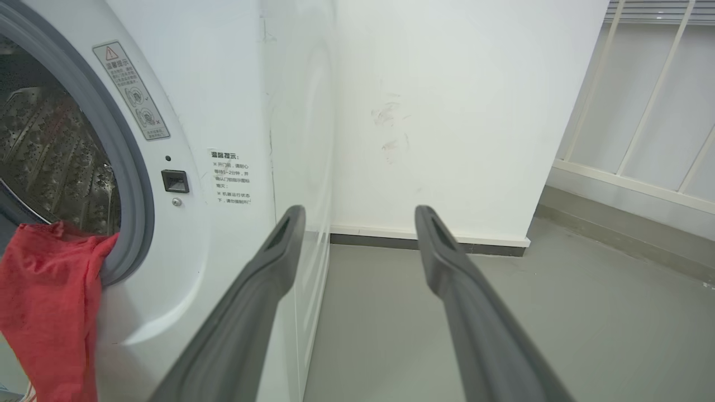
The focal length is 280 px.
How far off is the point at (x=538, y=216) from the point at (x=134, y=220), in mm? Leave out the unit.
1455

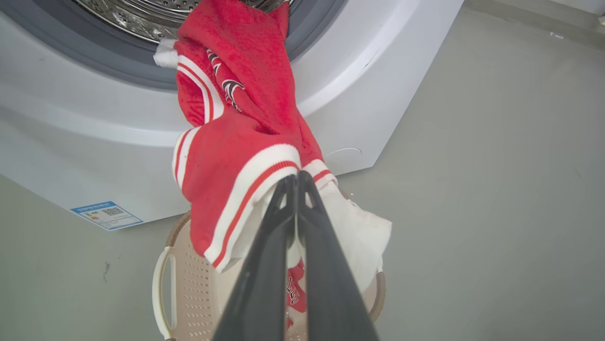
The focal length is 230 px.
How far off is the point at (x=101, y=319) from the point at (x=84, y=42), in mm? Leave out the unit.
474

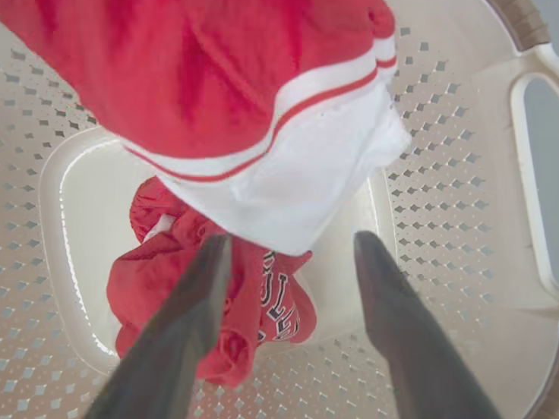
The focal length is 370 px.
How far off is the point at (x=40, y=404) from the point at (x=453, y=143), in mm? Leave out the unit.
283

